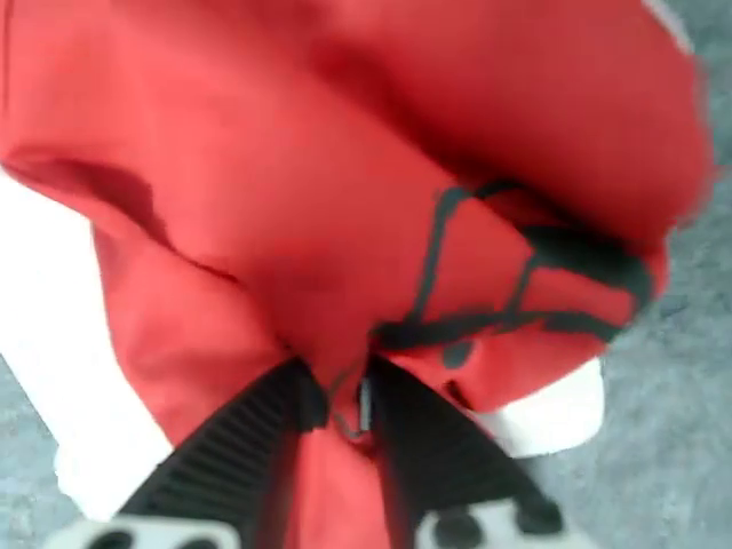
[request] Which of point (201, 498) and point (707, 334) is at the front, depth-wise?
[reply] point (201, 498)
[request] What is the depth value of point (208, 498), in millimeters? Just the number.
[reply] 83
[request] Which of the two, point (668, 523) or point (594, 368), is further from the camera?
[reply] point (668, 523)
[request] So how far away from us is point (723, 414) in this picture, in millimeters? Just the number.
[reply] 174
[request] Kindly provide the distance between point (723, 414) and point (707, 334). Report lengths in millimeters. Just the number.
[reply] 31
[request] distance camera point (637, 462)
Report lengths in millimeters. Just the number.
[reply] 182
